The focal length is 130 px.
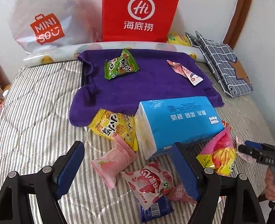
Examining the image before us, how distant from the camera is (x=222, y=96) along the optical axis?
367mm

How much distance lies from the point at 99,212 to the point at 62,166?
0.463 feet

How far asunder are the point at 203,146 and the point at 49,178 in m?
0.271

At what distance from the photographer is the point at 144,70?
354mm

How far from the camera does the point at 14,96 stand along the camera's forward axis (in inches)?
9.05

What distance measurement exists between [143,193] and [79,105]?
0.174 metres

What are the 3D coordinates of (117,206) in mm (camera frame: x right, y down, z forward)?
(-26, 143, 162)

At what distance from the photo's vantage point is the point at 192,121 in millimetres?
204

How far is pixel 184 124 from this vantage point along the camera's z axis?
0.653 ft

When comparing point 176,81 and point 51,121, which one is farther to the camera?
point 176,81

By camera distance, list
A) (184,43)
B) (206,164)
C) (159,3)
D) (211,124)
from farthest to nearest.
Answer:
(184,43), (159,3), (211,124), (206,164)

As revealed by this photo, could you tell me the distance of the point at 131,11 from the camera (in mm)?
312

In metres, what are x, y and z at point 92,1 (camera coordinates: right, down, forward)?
(-0.152, -0.390, 0.325)

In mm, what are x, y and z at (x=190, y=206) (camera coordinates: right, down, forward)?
(96, 164, 173)

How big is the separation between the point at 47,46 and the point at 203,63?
0.570 meters

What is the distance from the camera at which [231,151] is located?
0.574 feet

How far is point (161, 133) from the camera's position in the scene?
185 millimetres

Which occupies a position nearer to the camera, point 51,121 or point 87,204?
point 87,204

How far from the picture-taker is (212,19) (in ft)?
1.517

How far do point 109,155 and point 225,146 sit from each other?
194 mm

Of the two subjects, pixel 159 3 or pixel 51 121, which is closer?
pixel 51 121

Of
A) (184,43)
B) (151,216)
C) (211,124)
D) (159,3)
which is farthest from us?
(184,43)

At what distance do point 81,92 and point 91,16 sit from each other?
355 millimetres
